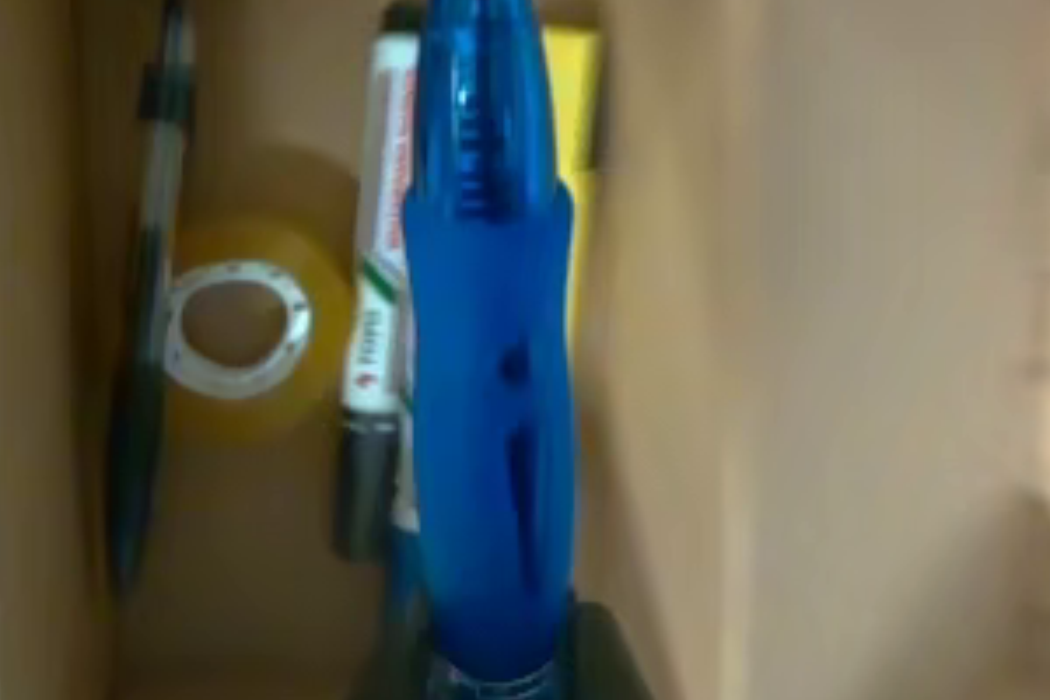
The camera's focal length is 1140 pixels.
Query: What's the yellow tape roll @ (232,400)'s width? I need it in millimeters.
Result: roughly 43 mm
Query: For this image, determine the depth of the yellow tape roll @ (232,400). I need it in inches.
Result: roughly 11.1 in
